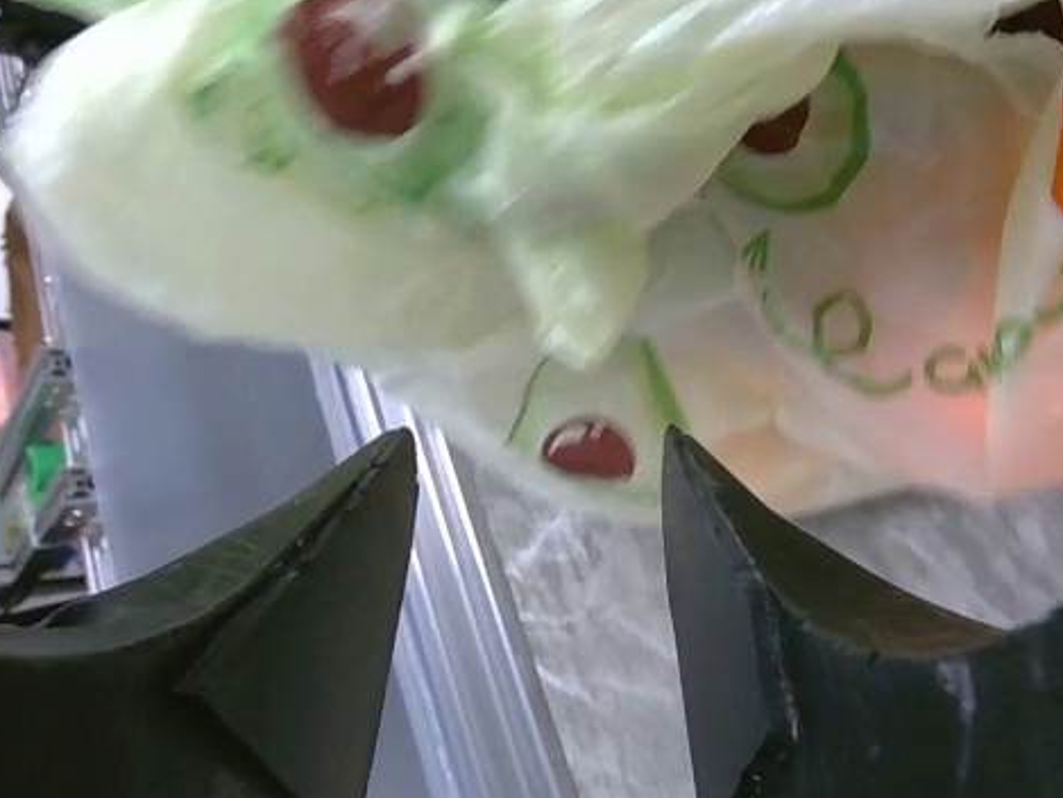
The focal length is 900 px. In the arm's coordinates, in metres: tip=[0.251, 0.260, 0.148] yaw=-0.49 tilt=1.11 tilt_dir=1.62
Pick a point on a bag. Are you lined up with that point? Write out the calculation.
Bag: pixel (511, 200)
Going straight down, the gripper lands at: (759, 426)
Offset right in the picture: about 0.020 m (measured parallel to the ground, though from here the point appears left of the landing spot)
Offset up in the picture: about 0.038 m
Picture right, in the arm's axes = (cos(yaw), sin(yaw)) = (cos(-0.49), sin(-0.49)) = (0.882, -0.471)
Picture up, in the arm's axes = (-sin(yaw), cos(yaw)) = (0.471, 0.882)
Move = offset right * picture right + offset up * picture up = 0.020 * (0.882, -0.471) + 0.038 * (0.471, 0.882) = (0.036, 0.024) m
New position = tip + move = (0.251, 0.260) + (0.036, 0.024) = (0.287, 0.284) m
Distance to move = sqrt(0.036^2 + 0.024^2) = 0.043 m
Lined up (within 0.02 m)? 0.043 >= 0.02, so no
